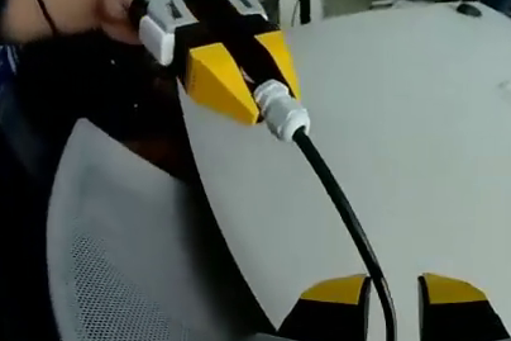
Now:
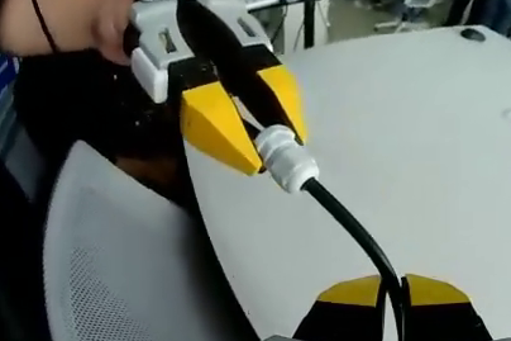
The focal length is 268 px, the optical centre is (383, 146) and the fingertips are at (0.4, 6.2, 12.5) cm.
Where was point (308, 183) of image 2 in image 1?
[298, 133]
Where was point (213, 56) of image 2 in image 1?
[214, 23]
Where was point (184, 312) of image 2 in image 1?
[187, 285]
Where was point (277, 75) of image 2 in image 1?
[273, 39]
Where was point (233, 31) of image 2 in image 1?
[231, 2]
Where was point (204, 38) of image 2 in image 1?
[205, 9]
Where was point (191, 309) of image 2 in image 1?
[194, 282]
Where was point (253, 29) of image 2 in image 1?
[250, 2]
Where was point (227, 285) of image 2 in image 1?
[230, 259]
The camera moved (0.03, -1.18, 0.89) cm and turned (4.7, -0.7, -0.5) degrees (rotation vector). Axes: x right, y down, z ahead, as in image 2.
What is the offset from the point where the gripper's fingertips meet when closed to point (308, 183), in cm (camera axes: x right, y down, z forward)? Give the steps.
Match in image 1: (298, 133)
Lens distortion: small
With the camera's turn undone = (298, 133) rotated by (-4.7, 0.7, 0.5) degrees = (302, 154)
Parallax in y = 154 - 183 = -29 px
Pixels from centre = 154 - 146 = 8 px
Depth = (focal length * move down - pixels from centre * move ahead) / parallax = (268 * (-1.18) - 8 * 0.89) / (-29) = (-316.24 - 7.12) / (-29) = -323.36 / (-29) = 11.2 cm
Right of the camera = (x - centre x) * depth / focal length = (308 - 383) * 11.2 / 268 = -3.1 cm
Down from the camera = (y - centre y) * depth / focal length = (183 - 146) * 11.2 / 268 = 1.5 cm
From the fingertips = (right, down, depth) - fingertips = (-3.1, 1.5, 11.2) - (0.4, 6.2, 12.5) = (-3.5, -4.7, -1.3) cm
If I closed now, would that point be between the fingertips? no
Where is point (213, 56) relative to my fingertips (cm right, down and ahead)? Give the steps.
Match in image 1: (214, 23)
Lens distortion: too large to triangulate
Estimated depth ≈ 13.9 cm
Right of the camera ≈ -10.9 cm
Down from the camera ≈ -5.7 cm
From the fingertips = (right, down, depth) - fingertips = (-10.9, -5.7, 13.9) - (0.4, 6.2, 12.5) = (-11.3, -11.9, 1.4) cm
If I closed now, would that point be between the fingertips? no
